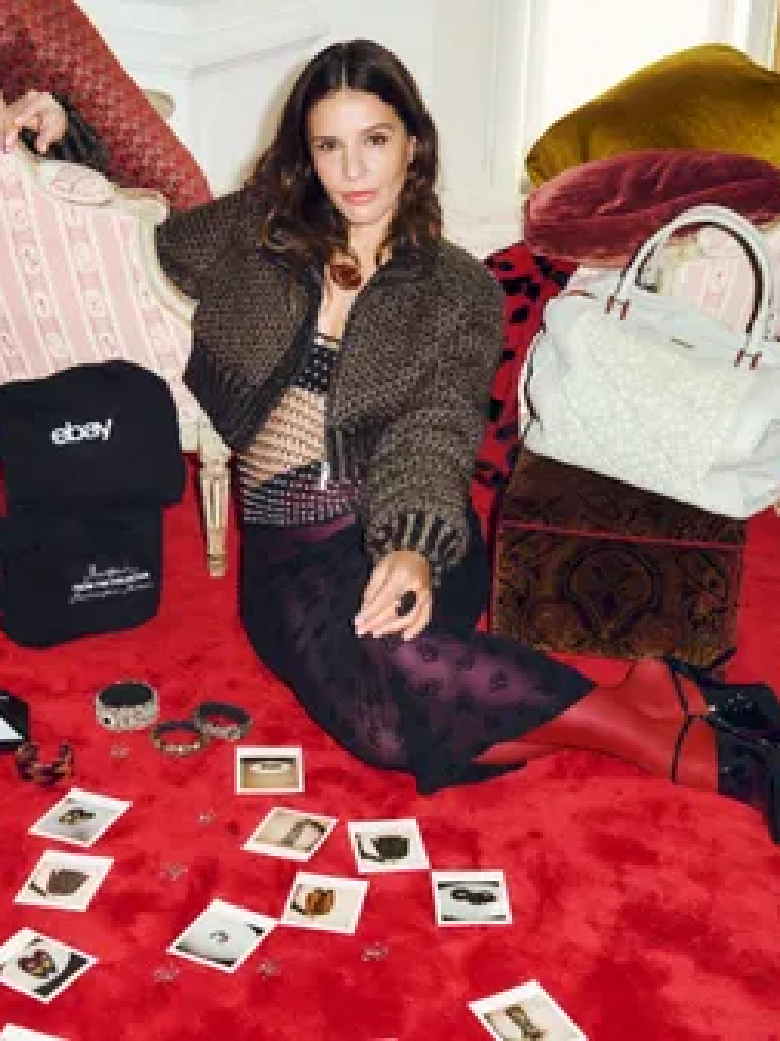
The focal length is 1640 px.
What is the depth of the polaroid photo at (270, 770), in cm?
277.5
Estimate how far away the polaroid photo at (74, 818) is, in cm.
265.6
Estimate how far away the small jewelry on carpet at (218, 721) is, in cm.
290.0
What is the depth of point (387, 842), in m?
2.586
